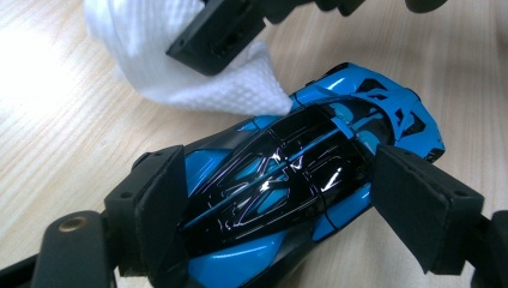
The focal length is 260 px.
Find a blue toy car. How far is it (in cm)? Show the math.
Position in the image: (279, 171)
Edges: (269, 117), (331, 235)
Span in the image = √((331 - 269)² + (235 - 117)²) = 133 px
Physical span ≈ 5.6 cm
Distance = focal length × physical span / span in the image = 260 × 5.6 / 133 = 10.9 cm
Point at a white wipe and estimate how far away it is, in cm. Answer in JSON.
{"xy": [137, 27], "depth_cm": 10.4}
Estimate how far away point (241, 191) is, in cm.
10.1
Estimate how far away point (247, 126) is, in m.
0.12
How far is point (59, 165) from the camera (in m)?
0.14
